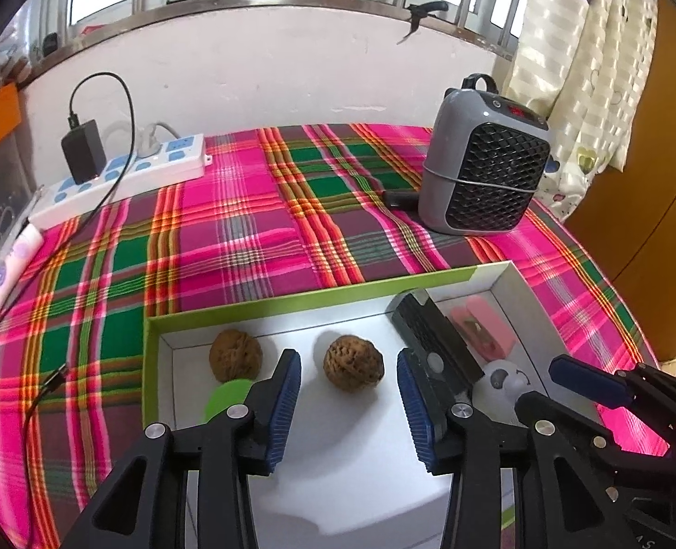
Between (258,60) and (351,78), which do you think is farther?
(351,78)

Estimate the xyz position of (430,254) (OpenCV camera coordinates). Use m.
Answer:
(0.077, -0.017, 0.229)

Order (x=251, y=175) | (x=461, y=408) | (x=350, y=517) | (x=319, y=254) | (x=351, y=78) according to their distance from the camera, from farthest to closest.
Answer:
(x=351, y=78) > (x=251, y=175) > (x=319, y=254) > (x=350, y=517) > (x=461, y=408)

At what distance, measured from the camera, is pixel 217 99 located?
1.148ft

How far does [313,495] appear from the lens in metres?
0.109

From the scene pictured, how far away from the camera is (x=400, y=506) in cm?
10.7

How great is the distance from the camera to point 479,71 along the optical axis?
0.434 metres

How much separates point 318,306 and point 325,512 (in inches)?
4.37

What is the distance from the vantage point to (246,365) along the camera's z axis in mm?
131

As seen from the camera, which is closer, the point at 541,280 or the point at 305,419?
the point at 305,419

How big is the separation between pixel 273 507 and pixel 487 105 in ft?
0.907

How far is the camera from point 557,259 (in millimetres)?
255

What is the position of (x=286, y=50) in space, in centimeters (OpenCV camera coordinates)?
(-8.1, -34.1, 33.0)

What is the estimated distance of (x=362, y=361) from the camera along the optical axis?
5.38 inches

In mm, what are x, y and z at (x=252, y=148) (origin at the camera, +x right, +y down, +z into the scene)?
(-108, -159, 323)

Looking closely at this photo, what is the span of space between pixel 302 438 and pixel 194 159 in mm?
274

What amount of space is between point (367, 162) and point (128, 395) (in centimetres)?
32.8

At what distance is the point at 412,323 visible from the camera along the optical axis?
0.159 meters

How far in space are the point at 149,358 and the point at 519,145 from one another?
0.923 ft

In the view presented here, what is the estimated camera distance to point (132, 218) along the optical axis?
22.2 cm

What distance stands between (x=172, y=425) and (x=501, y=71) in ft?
2.424

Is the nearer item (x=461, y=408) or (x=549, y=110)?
(x=461, y=408)

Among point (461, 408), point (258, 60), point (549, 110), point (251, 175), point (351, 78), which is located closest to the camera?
point (461, 408)
